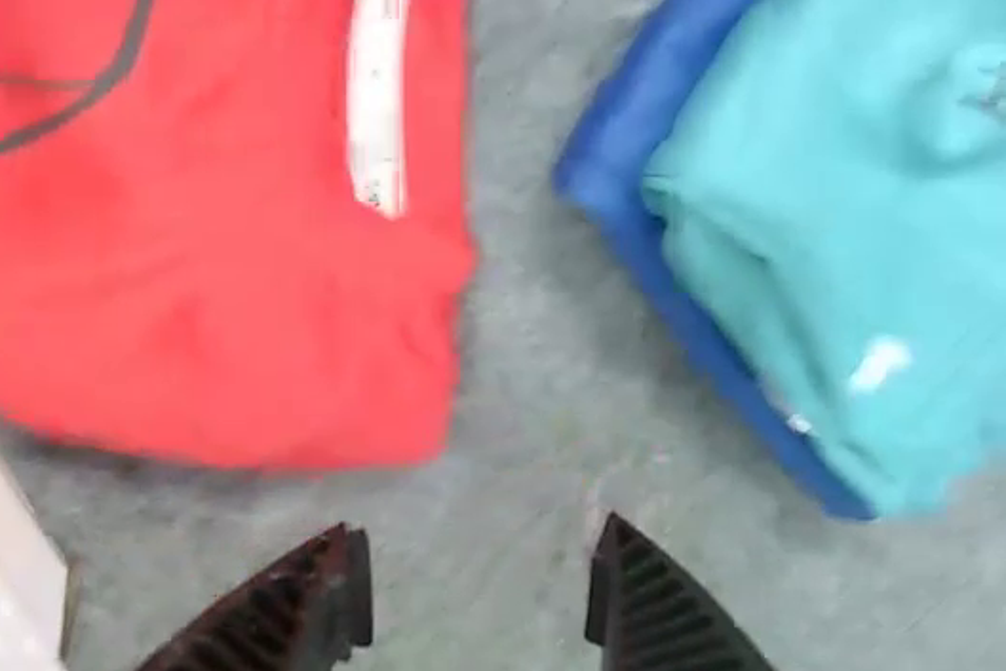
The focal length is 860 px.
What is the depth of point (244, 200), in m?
0.213
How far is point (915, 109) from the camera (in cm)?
23.2
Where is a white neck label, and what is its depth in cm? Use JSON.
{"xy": [375, 101], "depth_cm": 21.5}
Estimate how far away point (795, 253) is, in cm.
21.9
